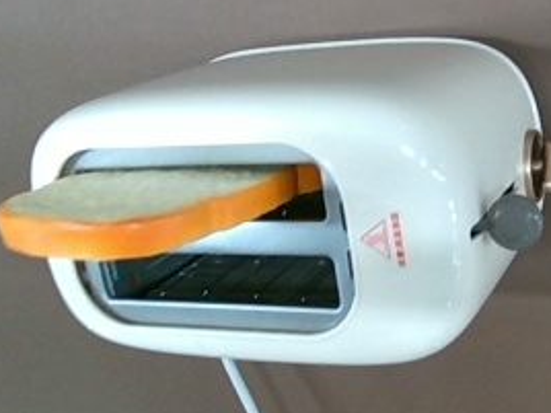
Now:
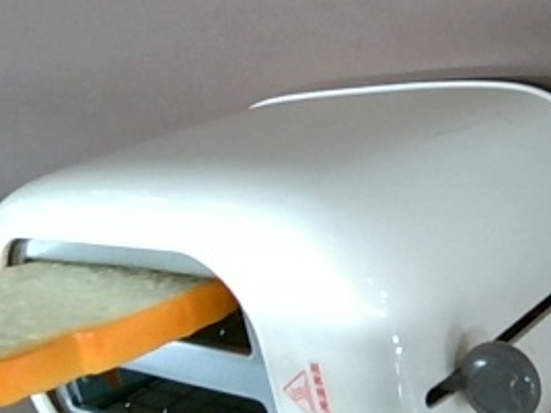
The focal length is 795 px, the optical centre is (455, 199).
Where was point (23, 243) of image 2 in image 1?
[81, 155]
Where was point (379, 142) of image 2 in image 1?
[402, 71]
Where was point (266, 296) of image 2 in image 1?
[354, 170]
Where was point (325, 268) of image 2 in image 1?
[407, 144]
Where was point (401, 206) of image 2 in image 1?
[442, 108]
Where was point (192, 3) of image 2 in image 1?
out of view
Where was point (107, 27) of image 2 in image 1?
out of view
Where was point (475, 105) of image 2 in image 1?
[445, 53]
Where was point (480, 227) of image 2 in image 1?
[482, 127]
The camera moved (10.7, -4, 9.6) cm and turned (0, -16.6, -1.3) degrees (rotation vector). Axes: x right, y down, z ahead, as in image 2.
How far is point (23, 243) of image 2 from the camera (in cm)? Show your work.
Same point in image 1: (81, 155)
Lens distortion: small
Corrected for the turn = (81, 155) rotated by (0, 16.6, 1.3) degrees = (336, 153)
Shift in x = 336 - 23 = 313 px
Pixels from centre = 336 - 455 = -119 px
Depth = (focal length · move right - pixels from centre · move ahead) / shift = (795 · 10.7 - (-119) · 9.6) / 313 = (8506.5 - (-1142.4)) / 313 = 9648.9 / 313 = 30.8 cm
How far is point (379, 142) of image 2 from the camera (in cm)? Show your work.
Same point in image 1: (402, 71)
Lens distortion: small
Corrected for the turn = (402, 71) rotated by (0, 16.6, 1.3) degrees = (638, 69)
Shift in x = 638 - 379 = 259 px
Pixels from centre = 638 - 455 = 183 px
Depth = (focal length · move right - pixels from centre · move ahead) / shift = (795 · 10.7 - 183 · 9.6) / 259 = (8506.5 - 1756.8) / 259 = 6749.7 / 259 = 26.1 cm
